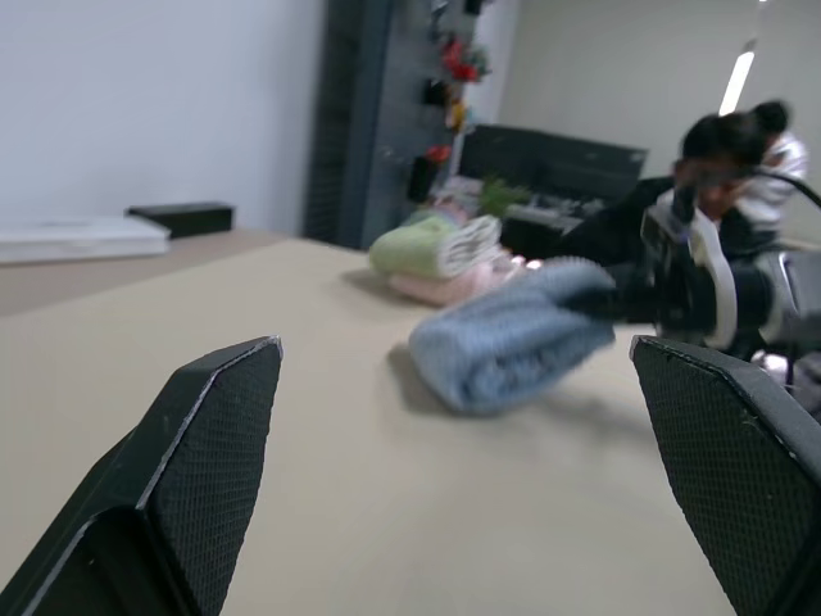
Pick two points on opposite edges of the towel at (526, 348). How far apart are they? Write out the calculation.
True size ≈ 8.0 cm
Edges: (498, 290), (545, 388)
Apparent size = √((545 − 498)² + (388 − 290)²) = 109 px
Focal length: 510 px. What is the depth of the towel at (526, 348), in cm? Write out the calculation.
Distance from the camera = focal length × true size ÷ apparent size = 510 × 8.0 ÷ 109 = 37.4 cm
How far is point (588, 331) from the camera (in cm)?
36.2
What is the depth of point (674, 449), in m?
0.086
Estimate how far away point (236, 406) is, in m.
0.079
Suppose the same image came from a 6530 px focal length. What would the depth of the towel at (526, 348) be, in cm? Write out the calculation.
Distance from the camera = focal length × true size ÷ apparent size = 6530 × 8.0 ÷ 109 = 479.3 cm
